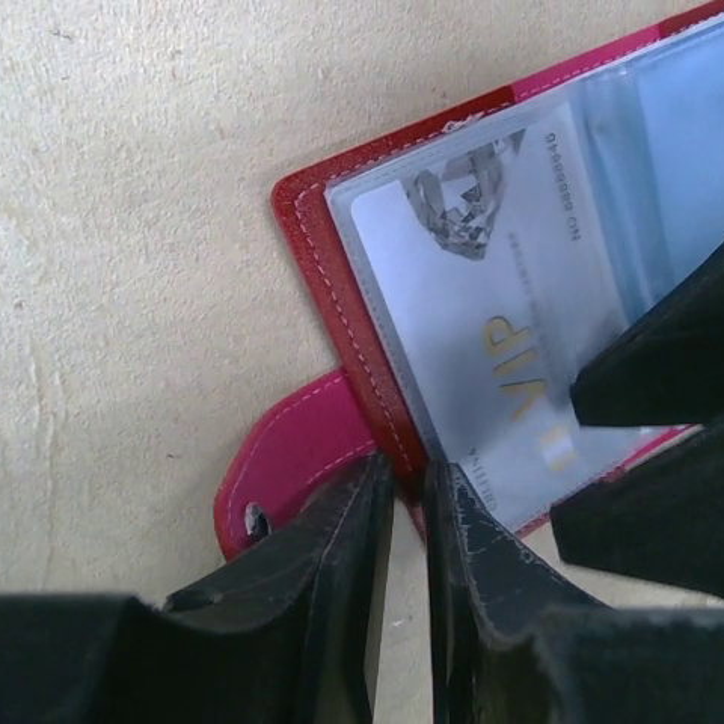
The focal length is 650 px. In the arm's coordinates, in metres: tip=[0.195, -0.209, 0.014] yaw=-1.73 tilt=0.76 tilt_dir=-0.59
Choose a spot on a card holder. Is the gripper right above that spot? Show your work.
Card holder: at (312, 249)
Going straight down, the gripper lands at: (405, 472)
Gap right in the picture: about -0.020 m
Gap up in the picture: about 0.050 m
Picture right, in the arm's axes = (cos(yaw), sin(yaw)) = (cos(-1.73), sin(-1.73)) = (-0.159, -0.987)
Picture up, in the arm's axes = (-sin(yaw), cos(yaw)) = (0.987, -0.159)
Move = gap right * picture right + gap up * picture up = -0.020 * (-0.159, -0.987) + 0.050 * (0.987, -0.159) = (0.053, 0.012) m
New position = tip + move = (0.195, -0.209) + (0.053, 0.012) = (0.248, -0.197) m
Distance to move = sqrt(0.053^2 + 0.012^2) = 0.054 m
Lined up (within 0.02 m)? 0.054 >= 0.02, so no
